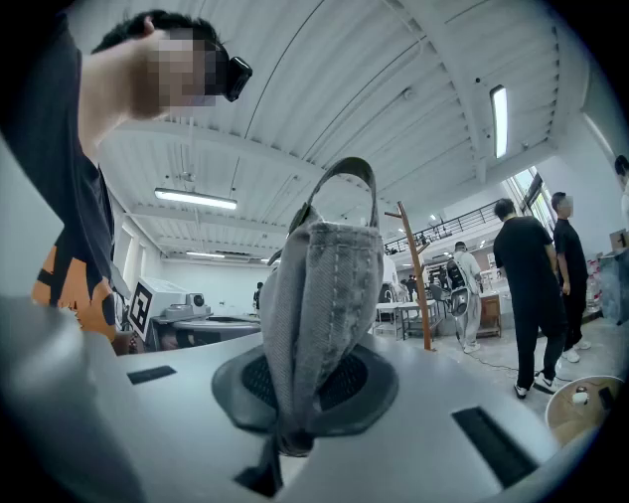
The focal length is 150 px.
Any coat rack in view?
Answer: yes
